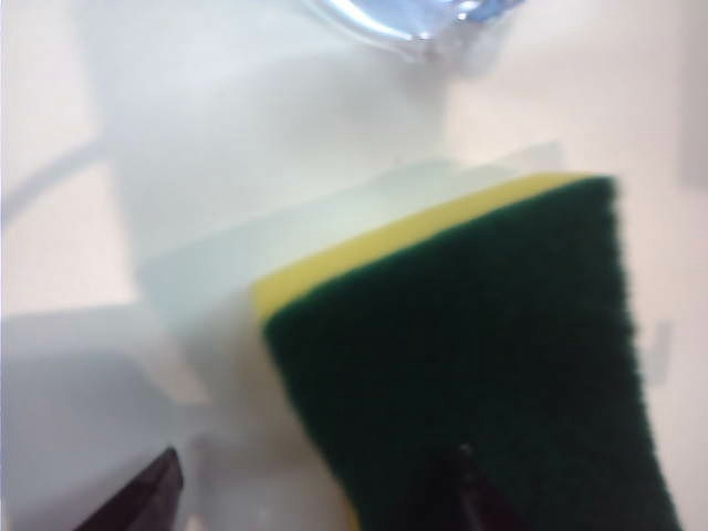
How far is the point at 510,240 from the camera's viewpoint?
0.119 m

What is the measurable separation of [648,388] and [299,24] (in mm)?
130

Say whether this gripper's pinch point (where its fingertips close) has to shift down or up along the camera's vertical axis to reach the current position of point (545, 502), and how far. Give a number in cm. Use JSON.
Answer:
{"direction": "down", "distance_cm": 2.4}

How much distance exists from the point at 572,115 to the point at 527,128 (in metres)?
0.012

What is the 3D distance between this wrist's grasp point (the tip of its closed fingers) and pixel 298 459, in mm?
27

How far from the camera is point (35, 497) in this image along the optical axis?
10.7cm

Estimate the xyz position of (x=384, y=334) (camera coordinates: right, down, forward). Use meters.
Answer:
(0.005, 0.015, 0.113)

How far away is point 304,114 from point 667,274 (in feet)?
0.343

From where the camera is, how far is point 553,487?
13.2cm

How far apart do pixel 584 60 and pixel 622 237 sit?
0.148 feet

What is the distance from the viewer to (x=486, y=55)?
114 mm

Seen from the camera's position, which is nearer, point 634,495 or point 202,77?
point 202,77

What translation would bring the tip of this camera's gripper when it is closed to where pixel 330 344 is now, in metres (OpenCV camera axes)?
(0.002, -0.021, 0.017)

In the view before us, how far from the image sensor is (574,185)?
124 mm

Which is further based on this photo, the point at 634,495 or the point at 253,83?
the point at 634,495

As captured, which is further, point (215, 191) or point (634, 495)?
point (634, 495)

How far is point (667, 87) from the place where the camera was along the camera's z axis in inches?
4.99

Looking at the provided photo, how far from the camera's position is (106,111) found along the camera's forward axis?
98 millimetres

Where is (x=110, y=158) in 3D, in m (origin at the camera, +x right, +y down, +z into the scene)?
(-0.050, -0.021, 0.100)

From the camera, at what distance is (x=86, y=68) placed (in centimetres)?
9.6

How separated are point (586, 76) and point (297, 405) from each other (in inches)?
4.07

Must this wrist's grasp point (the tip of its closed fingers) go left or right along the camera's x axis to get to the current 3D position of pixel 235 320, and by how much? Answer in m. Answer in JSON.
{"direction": "left", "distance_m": 0.019}

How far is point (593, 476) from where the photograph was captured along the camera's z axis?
0.137m

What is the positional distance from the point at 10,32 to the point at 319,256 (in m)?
0.072

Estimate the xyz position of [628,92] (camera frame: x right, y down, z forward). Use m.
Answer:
(0.065, -0.043, 0.124)
